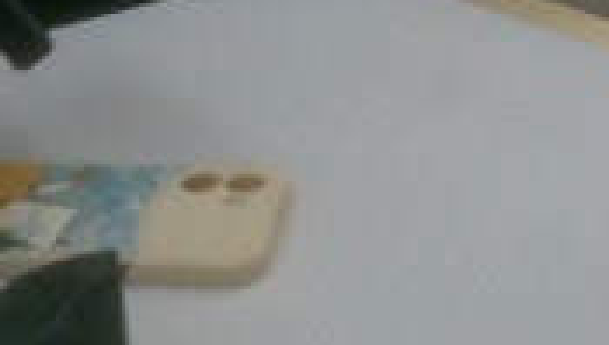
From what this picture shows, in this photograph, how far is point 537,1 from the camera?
632mm

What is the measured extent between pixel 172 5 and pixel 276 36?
10.7 cm

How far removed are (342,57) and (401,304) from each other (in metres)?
0.244

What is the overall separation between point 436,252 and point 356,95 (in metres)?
0.158

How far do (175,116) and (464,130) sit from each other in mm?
165

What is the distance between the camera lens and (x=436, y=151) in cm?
39.8

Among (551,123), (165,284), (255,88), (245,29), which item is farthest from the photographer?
(245,29)

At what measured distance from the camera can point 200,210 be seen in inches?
13.92

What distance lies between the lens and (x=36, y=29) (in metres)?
0.396

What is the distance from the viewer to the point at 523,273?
1.010ft

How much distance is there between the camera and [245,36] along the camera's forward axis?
54.2 centimetres

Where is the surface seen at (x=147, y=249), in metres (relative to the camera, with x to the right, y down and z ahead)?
(-0.066, 0.033, 0.331)

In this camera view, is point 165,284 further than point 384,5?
No

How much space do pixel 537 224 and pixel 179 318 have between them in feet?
0.535

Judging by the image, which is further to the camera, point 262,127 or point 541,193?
point 262,127

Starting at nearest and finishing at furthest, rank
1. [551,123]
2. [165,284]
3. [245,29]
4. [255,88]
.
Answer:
1. [165,284]
2. [551,123]
3. [255,88]
4. [245,29]

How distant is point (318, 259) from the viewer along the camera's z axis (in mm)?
326

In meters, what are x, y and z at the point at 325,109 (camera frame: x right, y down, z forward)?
(0.014, -0.036, 0.446)

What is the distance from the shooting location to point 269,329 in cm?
29.1

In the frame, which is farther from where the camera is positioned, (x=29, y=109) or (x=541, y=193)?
(x=29, y=109)

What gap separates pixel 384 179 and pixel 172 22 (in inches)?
10.35

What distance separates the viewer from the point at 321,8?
1.910 feet

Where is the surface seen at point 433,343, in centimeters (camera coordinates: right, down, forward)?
(4.9, 6.4, 27.7)
